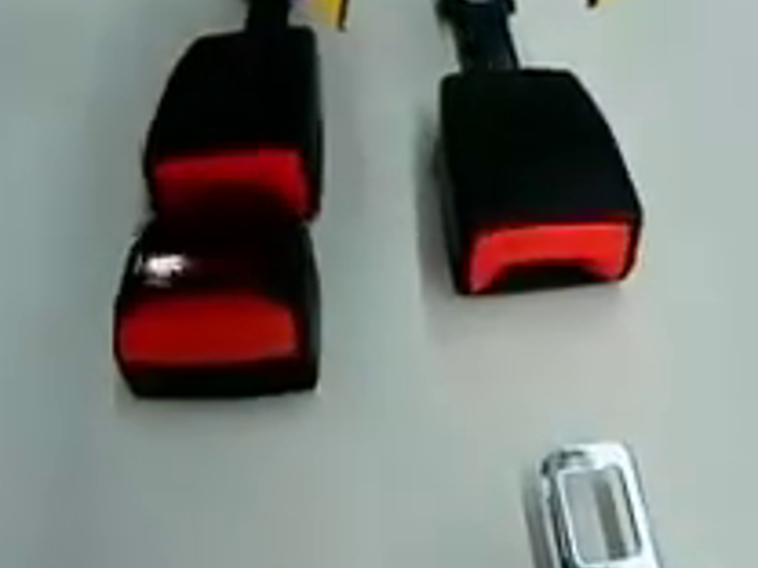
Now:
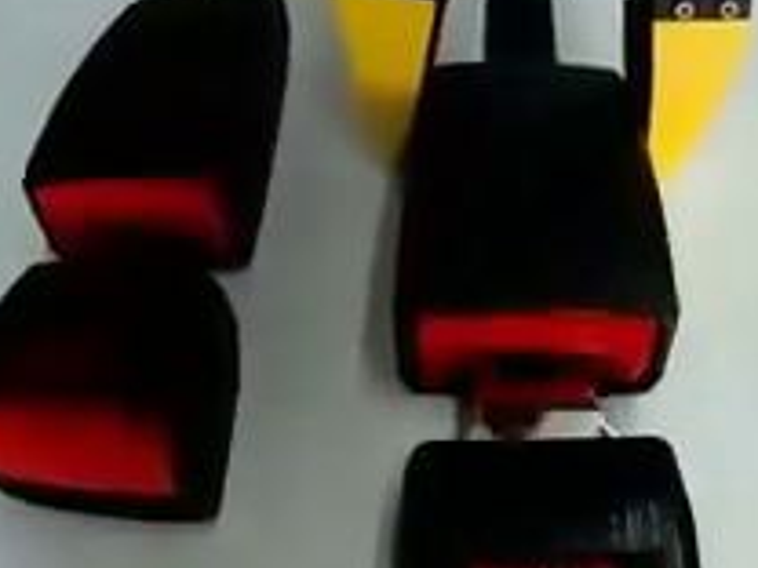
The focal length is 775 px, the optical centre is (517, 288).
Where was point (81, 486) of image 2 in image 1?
[218, 366]
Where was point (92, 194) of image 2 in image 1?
[200, 165]
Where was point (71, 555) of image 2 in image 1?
[194, 442]
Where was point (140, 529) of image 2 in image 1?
[263, 405]
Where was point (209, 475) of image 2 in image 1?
[316, 352]
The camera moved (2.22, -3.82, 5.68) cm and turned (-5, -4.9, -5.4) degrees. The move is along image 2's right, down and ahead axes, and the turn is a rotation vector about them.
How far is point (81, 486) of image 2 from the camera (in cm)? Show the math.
Match in image 1: (218, 366)
Lens distortion: too large to triangulate
Depth by eye ≈ 11.9 cm
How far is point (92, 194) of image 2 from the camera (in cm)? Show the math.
Match in image 1: (200, 165)
Lens distortion: too large to triangulate
Depth by eye ≈ 13.9 cm
